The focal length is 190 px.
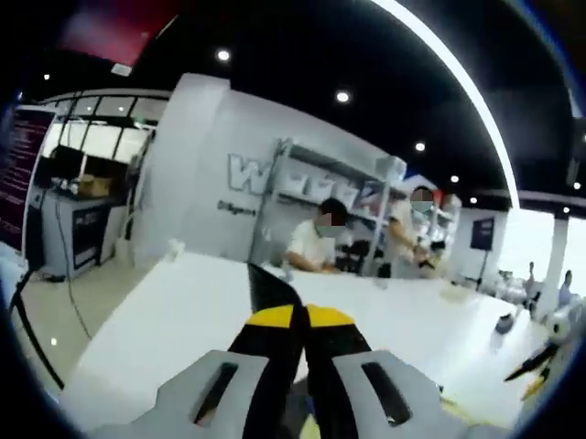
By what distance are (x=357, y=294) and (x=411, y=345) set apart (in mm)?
217

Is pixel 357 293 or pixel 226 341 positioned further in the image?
pixel 357 293

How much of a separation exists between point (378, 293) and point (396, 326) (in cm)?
16.1

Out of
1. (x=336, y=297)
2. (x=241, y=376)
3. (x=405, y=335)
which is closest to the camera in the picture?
(x=241, y=376)

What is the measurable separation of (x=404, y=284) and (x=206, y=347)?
67.4 cm

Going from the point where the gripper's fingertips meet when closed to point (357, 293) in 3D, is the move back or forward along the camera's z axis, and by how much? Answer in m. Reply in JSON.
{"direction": "forward", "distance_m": 0.368}

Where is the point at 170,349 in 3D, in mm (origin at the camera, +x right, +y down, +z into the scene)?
(-170, 173, 176)

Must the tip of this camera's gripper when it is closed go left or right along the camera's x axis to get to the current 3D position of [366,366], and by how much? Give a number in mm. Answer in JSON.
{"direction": "right", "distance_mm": 26}

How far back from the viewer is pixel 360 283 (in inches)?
21.82

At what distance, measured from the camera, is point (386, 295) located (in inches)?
20.00

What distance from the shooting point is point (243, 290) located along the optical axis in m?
0.378

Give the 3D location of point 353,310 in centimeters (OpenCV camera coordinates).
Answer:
(13.1, 20.9, 40.5)

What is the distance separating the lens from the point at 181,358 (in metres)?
0.171

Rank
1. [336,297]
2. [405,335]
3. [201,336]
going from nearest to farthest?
[201,336] → [405,335] → [336,297]

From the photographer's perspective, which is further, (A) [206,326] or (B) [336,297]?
(B) [336,297]

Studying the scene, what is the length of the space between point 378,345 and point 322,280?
0.839 feet

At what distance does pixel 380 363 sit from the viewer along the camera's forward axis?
1.96 inches

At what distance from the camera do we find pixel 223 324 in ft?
0.878

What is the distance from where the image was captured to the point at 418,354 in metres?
0.266

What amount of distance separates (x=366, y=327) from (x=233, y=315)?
26.8 centimetres

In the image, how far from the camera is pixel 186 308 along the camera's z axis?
0.872 ft

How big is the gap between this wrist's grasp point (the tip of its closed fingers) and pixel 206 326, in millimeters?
219

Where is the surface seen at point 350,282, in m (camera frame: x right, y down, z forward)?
(0.160, 0.186, 0.554)

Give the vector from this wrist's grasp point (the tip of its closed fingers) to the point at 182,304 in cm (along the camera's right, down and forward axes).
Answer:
(-19.6, 9.4, 14.8)

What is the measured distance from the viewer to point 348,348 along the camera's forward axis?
6.2cm

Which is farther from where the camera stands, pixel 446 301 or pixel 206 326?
pixel 446 301

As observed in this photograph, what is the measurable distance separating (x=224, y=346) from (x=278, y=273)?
0.287m
